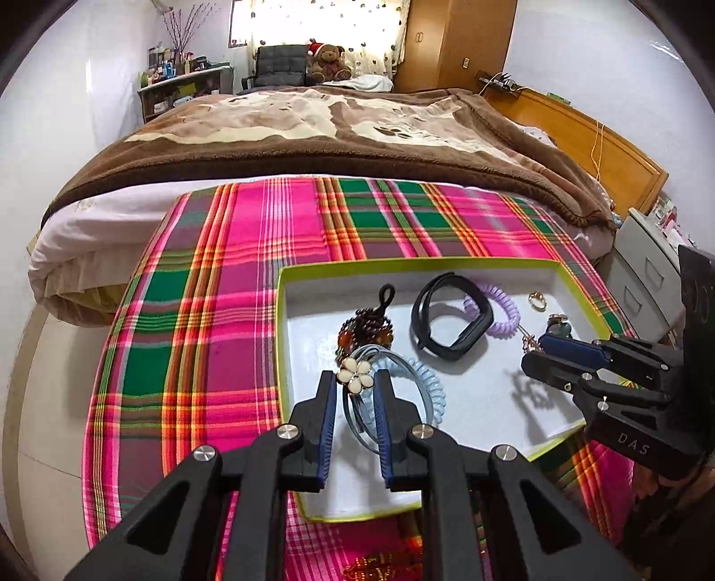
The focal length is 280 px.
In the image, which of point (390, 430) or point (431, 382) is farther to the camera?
point (431, 382)

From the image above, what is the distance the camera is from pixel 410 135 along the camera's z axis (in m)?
0.77

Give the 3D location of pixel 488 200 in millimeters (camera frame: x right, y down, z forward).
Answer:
(202, -160, 354)

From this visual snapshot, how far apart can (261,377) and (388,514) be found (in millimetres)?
108

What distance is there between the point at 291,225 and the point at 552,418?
0.941 feet

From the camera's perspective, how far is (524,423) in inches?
6.01

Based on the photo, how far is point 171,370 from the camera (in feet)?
0.49

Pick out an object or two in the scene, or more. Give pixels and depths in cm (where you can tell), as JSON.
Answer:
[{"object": "brown blanket", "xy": [313, 130], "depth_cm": 62.9}, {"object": "cream flower hair tie", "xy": [354, 376]}]

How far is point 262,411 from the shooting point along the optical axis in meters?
0.15

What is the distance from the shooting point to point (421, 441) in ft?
0.23

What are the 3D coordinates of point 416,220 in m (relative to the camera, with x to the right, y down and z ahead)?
(0.070, -0.097, 0.290)

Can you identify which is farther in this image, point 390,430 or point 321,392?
point 321,392

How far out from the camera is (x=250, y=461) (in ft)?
0.20

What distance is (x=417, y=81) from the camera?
5.054 ft

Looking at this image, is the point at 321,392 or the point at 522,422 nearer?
the point at 321,392

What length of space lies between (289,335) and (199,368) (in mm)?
65

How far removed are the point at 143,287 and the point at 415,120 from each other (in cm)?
115.2

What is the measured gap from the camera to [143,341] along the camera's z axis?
157 mm
